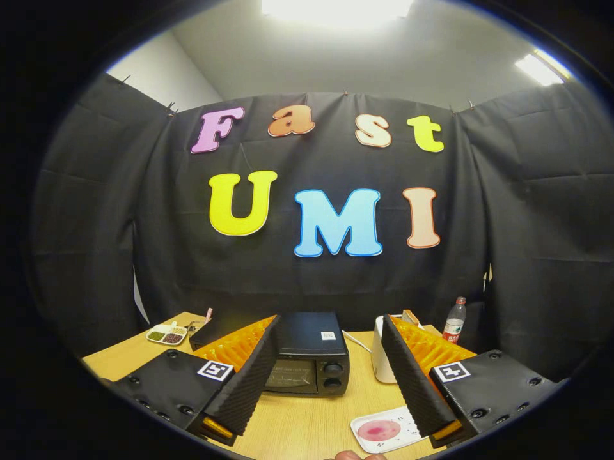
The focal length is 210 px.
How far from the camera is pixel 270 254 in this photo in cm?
80.0

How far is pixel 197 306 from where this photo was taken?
0.770 metres

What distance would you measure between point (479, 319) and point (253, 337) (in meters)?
1.079

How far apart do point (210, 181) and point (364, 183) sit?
2.263ft

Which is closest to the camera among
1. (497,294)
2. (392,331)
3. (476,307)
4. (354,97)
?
(392,331)

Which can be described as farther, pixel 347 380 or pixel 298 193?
pixel 298 193

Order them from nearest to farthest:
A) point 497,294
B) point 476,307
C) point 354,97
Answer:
point 497,294
point 476,307
point 354,97

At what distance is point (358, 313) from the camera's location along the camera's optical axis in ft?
2.488

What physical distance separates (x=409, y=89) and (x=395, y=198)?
3.169ft

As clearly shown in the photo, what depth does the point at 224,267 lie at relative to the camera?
2.609 ft

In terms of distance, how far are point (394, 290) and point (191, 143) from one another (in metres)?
1.301

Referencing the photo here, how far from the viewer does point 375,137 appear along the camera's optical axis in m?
0.849

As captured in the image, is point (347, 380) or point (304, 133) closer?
point (347, 380)

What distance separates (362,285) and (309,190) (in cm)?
49.0

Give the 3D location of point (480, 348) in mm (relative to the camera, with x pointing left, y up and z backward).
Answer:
(-817, -685, -552)

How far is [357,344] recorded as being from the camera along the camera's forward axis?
24.10 inches

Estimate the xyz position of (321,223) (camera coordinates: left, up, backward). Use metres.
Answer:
(-0.056, 0.027, -0.807)

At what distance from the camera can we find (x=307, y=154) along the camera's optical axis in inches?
33.53

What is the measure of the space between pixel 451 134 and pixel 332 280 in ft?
3.509

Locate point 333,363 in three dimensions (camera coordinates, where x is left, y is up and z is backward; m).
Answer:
(-0.037, -0.283, -0.301)

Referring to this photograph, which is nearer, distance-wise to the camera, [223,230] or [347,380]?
[347,380]

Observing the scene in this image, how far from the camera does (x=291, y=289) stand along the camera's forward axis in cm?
78.0

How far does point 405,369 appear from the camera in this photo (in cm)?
7.0
